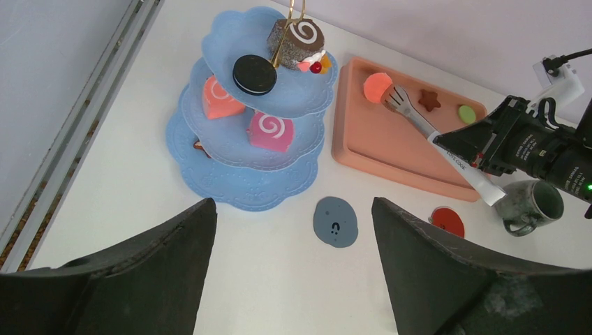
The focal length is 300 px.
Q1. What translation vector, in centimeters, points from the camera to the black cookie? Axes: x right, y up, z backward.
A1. (-4.6, 10.1, -31.3)

